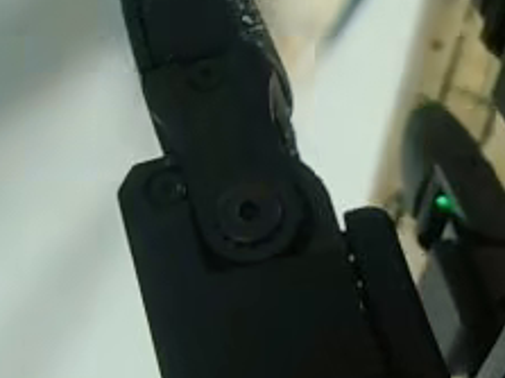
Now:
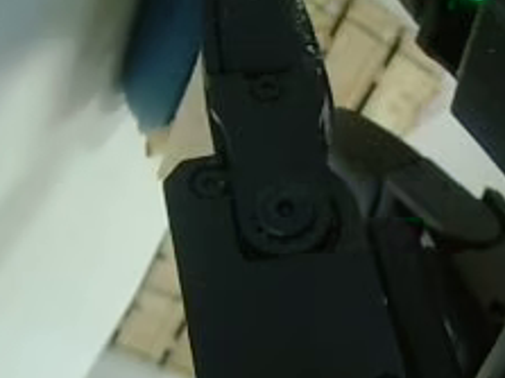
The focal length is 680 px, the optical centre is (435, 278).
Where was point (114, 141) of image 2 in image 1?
hidden
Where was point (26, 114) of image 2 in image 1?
[102, 93]
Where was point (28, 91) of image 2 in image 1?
[96, 74]
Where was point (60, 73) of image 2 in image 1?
[126, 60]
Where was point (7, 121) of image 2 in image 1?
[85, 98]
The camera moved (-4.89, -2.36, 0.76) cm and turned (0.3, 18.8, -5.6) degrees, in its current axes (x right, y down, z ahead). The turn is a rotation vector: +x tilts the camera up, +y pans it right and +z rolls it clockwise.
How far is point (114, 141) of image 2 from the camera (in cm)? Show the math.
In image 1: hidden, so can't triangulate
Depth ~ 19.5 cm
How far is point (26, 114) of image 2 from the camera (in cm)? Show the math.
In image 1: (102, 93)
Lens distortion: small
With the camera's turn undone = (102, 93) rotated by (-0.3, -18.8, 5.6) degrees = (-213, -3)
Disparity in x = -213 - 26 = -239 px
Pixels from centre = -213 - 435 = -648 px
Depth = (focal length * move right - pixels from centre * move ahead) / disparity = (680 * (-4.89) - (-648) * 0.76) / (-239) = (-3325.2 - (-492.48)) / (-239) = -2832.72 / (-239) = 11.9 cm
